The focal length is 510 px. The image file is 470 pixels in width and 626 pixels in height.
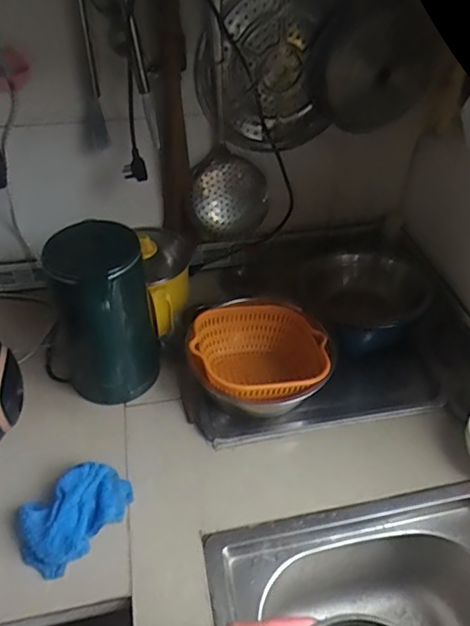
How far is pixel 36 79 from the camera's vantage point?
2.336 ft

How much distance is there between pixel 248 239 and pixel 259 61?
0.287 m

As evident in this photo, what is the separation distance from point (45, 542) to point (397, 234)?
2.734 feet

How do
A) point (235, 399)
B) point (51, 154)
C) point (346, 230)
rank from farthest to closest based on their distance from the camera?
point (346, 230) > point (51, 154) > point (235, 399)

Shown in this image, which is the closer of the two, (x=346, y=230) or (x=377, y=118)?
(x=377, y=118)

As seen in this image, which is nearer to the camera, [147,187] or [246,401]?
[246,401]

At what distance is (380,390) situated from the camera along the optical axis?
0.823 m

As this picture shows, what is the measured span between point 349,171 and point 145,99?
1.326ft

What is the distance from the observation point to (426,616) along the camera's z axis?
74.3 cm

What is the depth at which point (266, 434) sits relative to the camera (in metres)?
0.752

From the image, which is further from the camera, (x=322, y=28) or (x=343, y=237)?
(x=343, y=237)

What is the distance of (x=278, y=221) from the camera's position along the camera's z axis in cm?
88.2

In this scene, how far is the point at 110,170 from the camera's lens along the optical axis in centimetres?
82.1

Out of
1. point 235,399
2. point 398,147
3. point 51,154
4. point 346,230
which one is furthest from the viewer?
point 346,230

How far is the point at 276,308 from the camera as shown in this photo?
0.849m

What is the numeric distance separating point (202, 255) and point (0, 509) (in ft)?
1.762

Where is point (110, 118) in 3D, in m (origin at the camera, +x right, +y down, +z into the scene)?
(-0.191, -0.298, 0.769)

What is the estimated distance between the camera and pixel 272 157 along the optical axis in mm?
846

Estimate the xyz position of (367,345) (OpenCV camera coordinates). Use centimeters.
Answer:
(21.9, 5.4, 84.0)

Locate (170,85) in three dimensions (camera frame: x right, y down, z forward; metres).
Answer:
(-0.098, -0.344, 0.755)

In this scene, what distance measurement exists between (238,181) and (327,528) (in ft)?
1.826

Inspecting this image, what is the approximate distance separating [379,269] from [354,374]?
19.9 cm

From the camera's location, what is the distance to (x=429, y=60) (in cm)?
75.9
